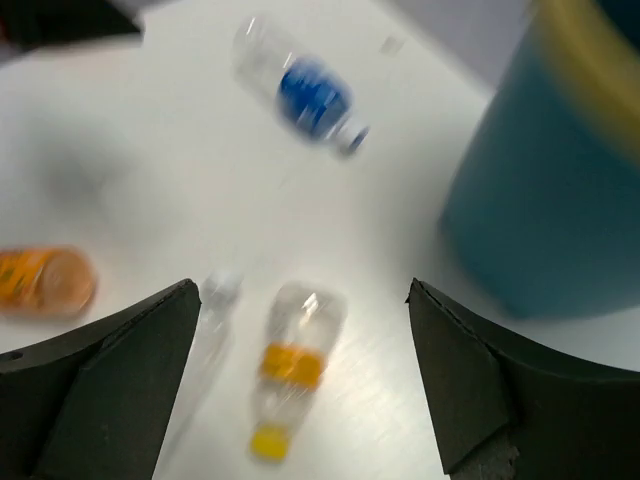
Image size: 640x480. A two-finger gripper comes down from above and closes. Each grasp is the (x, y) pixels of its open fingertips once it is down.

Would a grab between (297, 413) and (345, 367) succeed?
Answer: No

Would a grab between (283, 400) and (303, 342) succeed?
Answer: Yes

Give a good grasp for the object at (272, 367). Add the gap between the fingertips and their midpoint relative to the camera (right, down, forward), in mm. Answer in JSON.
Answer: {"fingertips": [[284, 402], [299, 341]], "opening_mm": 55, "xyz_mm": [-26, 114, 359]}

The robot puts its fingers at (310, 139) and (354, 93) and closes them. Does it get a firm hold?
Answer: Yes

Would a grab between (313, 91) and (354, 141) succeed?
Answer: No

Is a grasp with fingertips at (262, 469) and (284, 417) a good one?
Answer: Yes

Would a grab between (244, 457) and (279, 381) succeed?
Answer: No

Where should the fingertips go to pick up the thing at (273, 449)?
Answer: [[253, 423], [288, 461]]

